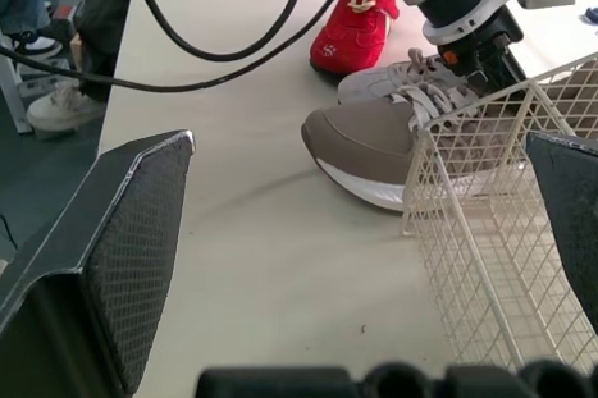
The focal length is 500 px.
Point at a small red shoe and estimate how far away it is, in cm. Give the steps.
Location: (355, 27)
Opposite edges: (332, 11), (384, 42)
Span in the image = sqrt((384 - 332)**2 + (42 - 11)**2) = 61 px
Real span ~ 6.6 cm
Depth = focal length * real span / span in the image = 500 * 6.6 / 61 = 54.1 cm
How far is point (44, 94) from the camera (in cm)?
142.3
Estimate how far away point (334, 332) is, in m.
0.314
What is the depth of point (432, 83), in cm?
42.6
